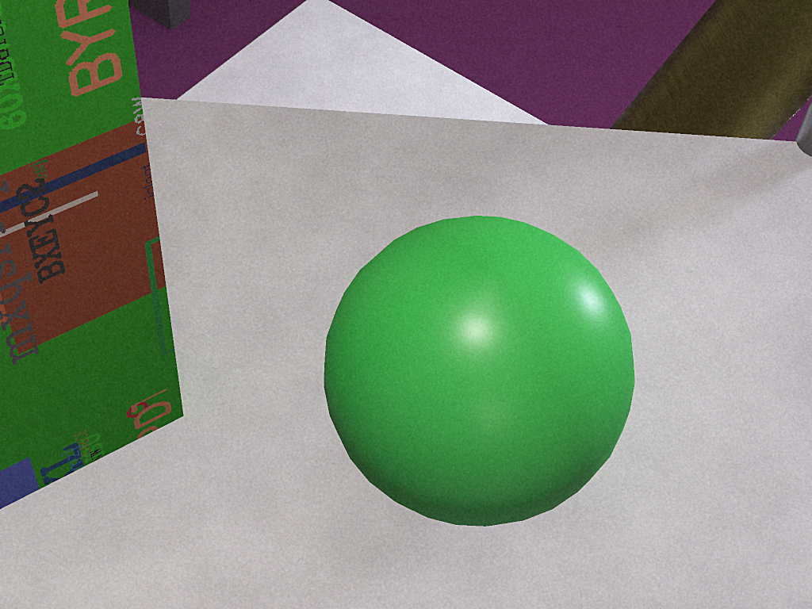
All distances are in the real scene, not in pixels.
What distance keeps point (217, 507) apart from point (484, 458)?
8.0cm

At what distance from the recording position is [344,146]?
406mm

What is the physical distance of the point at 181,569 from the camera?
0.32m

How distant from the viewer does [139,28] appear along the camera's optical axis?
2.13m

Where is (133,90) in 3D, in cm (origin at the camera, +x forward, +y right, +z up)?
(25.1, -5.1, 4.0)

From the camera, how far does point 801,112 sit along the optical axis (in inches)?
82.77

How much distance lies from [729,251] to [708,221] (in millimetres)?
12

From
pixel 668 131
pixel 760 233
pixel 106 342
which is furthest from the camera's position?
pixel 668 131

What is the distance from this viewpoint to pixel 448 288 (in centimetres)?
28.4

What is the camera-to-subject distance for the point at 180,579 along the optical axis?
31.7 centimetres

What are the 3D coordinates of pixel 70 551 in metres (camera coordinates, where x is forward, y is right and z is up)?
(0.319, -0.080, -0.059)

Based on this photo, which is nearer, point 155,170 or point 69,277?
point 69,277

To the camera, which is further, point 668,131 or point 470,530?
point 668,131

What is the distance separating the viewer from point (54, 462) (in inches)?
12.74

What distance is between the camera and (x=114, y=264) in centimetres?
28.4

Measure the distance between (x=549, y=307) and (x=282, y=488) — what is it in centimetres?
9.1

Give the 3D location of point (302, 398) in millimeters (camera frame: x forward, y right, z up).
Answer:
(350, -27, -25)

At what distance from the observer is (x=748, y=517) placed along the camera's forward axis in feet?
1.10

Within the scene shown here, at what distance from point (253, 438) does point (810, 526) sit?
0.14 m

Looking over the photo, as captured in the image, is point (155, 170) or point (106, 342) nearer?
point (106, 342)

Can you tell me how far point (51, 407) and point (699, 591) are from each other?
0.16 metres

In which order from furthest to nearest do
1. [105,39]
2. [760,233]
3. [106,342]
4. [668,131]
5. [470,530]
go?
[668,131] → [760,233] → [470,530] → [106,342] → [105,39]

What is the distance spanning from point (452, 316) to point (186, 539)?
0.09m
